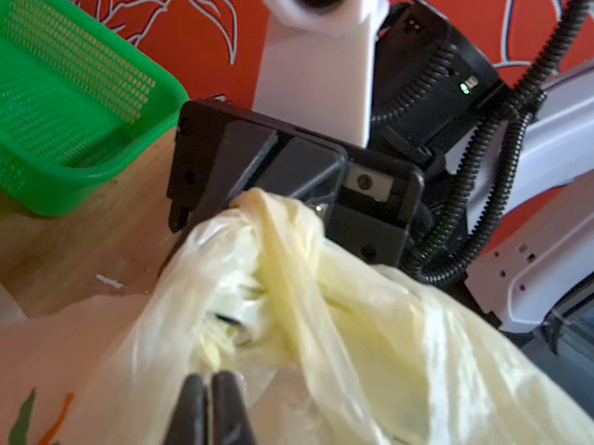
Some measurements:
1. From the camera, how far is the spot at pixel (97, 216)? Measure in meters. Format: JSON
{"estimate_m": 0.455}
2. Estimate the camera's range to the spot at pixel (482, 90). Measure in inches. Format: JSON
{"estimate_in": 9.0}
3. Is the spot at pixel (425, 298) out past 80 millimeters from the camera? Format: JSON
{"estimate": true}
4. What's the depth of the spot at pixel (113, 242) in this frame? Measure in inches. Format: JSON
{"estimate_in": 17.6}
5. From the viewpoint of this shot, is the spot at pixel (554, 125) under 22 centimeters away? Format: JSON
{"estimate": false}
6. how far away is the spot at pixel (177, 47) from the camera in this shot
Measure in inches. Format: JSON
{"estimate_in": 29.9}
